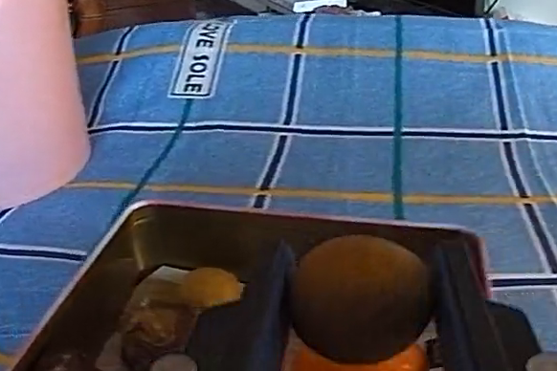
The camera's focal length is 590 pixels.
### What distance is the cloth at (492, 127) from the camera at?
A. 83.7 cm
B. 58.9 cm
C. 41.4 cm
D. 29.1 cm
C.

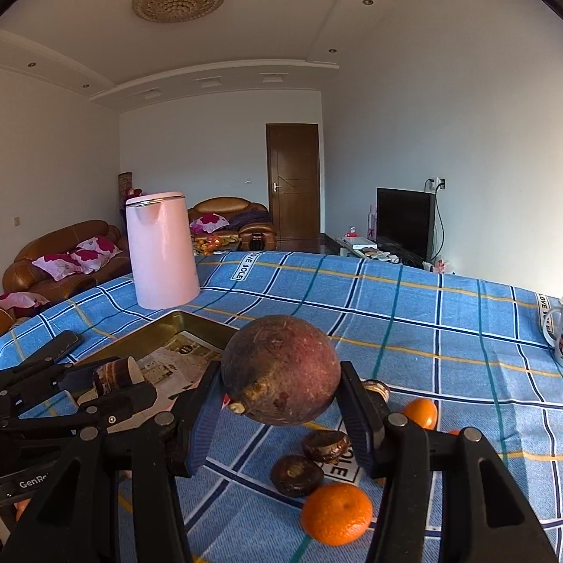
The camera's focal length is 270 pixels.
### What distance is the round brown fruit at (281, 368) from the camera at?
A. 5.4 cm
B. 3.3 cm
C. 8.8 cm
C.

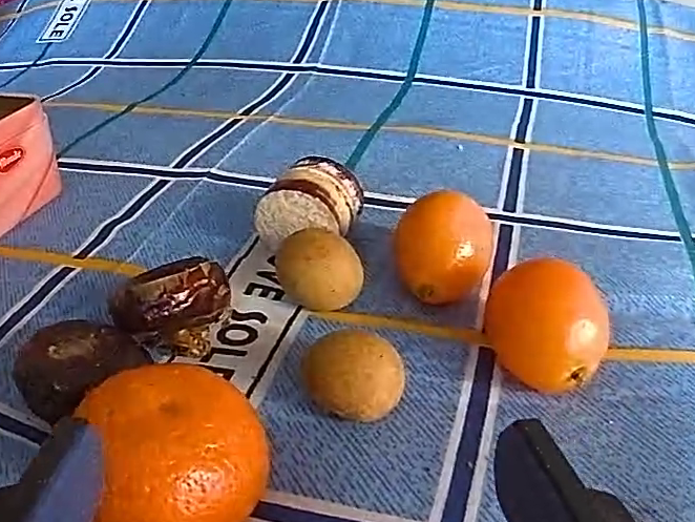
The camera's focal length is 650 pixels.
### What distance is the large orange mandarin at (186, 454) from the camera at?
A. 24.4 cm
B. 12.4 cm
B.

